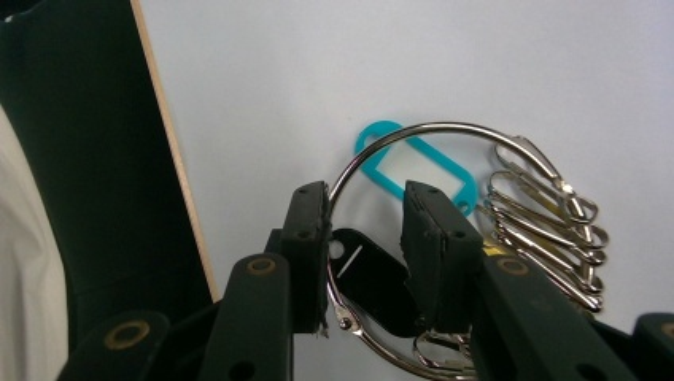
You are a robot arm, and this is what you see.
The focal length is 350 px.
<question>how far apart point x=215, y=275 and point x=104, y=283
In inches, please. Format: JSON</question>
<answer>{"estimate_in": 5.1}</answer>
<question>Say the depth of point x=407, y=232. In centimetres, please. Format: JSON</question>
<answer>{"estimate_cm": 9.2}</answer>
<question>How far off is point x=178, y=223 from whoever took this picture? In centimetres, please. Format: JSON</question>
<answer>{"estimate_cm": 21.7}</answer>
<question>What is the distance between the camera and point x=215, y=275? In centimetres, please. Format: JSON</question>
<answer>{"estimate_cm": 13.5}</answer>
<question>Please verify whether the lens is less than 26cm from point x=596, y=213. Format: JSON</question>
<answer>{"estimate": true}</answer>
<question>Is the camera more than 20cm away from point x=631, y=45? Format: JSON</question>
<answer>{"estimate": false}</answer>
